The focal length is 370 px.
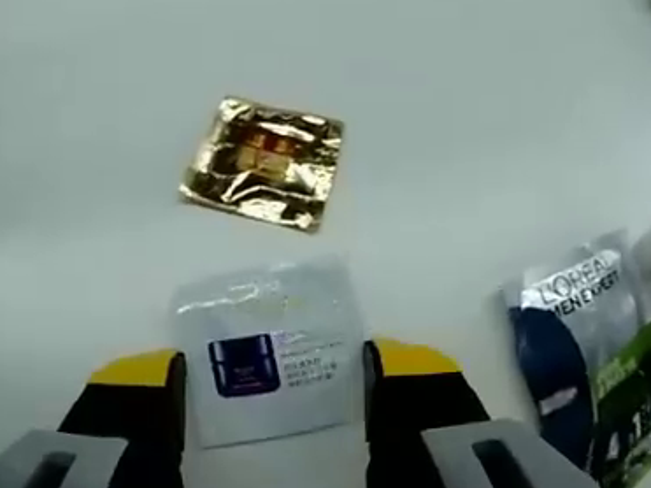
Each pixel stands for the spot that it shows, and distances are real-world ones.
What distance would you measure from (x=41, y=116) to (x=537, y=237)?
0.942 feet

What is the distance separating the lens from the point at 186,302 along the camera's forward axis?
0.460 ft

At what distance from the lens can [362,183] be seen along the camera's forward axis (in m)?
0.172

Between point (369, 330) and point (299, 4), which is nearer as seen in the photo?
point (369, 330)

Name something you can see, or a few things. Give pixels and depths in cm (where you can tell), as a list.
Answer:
- dark-and-green sachet (593, 369)
- gold foil packet (264, 162): 16.9 cm
- clear-edged white sachet (272, 355)

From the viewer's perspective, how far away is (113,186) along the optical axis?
153mm

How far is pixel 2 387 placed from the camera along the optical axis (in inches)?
4.29

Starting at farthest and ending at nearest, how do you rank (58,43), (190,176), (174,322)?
(58,43)
(190,176)
(174,322)

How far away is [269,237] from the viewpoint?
0.155 metres

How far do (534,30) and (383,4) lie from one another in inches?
5.93

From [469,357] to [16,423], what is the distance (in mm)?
195

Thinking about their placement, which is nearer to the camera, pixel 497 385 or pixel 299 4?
pixel 497 385

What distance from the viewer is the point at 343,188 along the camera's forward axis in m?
0.169

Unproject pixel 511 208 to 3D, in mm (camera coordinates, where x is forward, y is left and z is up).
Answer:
(178, -98, 15)

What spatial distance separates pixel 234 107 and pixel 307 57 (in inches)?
2.35

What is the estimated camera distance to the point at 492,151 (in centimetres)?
19.0

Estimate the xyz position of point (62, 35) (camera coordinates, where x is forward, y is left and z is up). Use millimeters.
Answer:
(189, 192, 147)

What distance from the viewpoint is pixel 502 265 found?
0.164 meters
